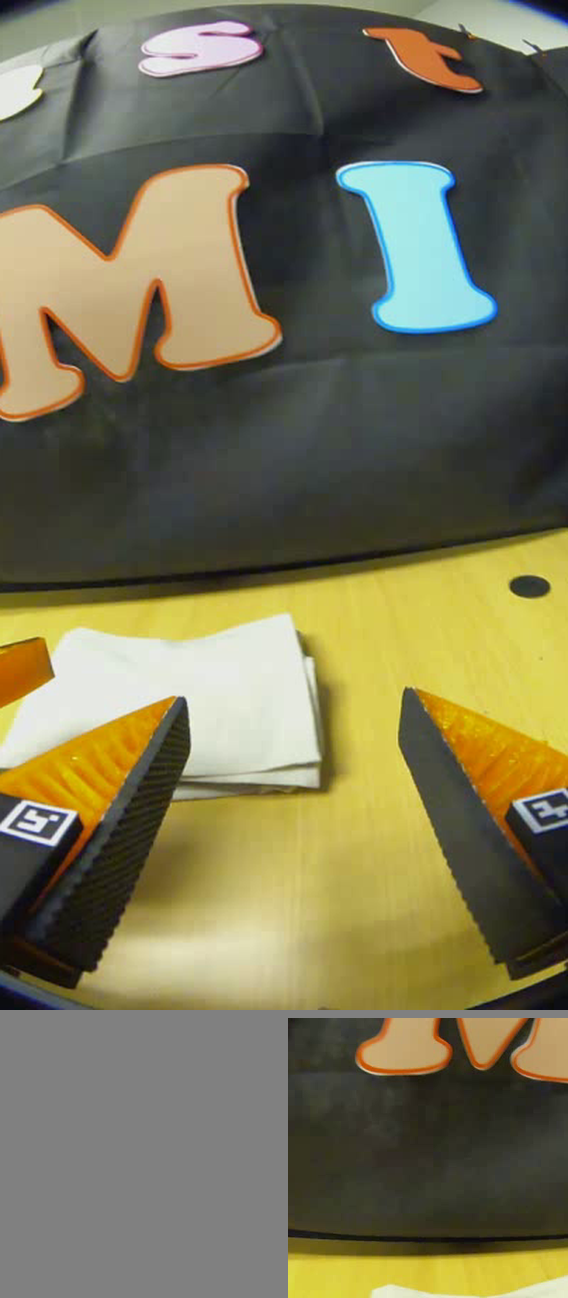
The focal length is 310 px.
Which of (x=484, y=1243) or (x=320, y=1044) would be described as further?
(x=484, y=1243)

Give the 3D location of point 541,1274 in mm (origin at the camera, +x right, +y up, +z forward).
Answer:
(163, -202, 412)

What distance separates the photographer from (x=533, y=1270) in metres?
0.424

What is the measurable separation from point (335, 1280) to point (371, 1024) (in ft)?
1.271

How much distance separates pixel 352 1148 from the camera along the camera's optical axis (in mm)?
411

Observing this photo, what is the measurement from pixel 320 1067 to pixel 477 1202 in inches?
12.34

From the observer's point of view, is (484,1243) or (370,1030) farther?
(484,1243)

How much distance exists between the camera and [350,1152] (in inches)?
16.22

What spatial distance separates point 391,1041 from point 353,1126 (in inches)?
5.04

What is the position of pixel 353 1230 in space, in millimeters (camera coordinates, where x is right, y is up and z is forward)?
(-119, -117, 452)

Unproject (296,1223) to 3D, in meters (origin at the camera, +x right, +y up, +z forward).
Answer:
(-0.215, -0.100, 0.443)

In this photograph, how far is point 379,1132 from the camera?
0.409 metres

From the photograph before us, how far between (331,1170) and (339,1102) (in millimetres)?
102

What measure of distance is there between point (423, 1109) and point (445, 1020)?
0.446 feet

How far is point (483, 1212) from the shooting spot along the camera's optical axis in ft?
1.489

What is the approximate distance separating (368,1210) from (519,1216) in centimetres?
23.4

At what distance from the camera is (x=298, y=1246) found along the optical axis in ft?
1.613

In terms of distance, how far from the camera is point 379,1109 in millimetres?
400

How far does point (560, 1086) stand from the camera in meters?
0.407

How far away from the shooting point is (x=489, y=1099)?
0.407 metres
